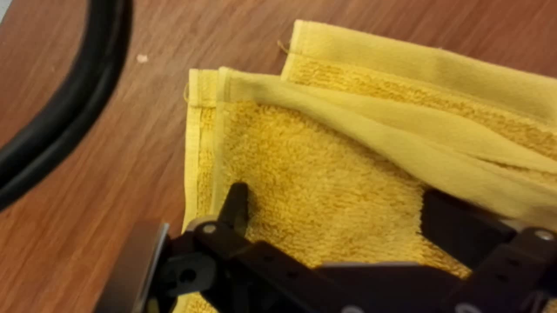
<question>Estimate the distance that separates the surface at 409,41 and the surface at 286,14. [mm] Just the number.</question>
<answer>58</answer>
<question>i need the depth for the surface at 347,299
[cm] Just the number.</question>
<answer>7.3</answer>
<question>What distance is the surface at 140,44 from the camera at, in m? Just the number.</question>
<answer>0.156</answer>
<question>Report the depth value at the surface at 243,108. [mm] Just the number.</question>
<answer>153</answer>
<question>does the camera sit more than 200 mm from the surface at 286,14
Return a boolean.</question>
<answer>false</answer>
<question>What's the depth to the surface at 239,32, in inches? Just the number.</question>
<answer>6.0</answer>
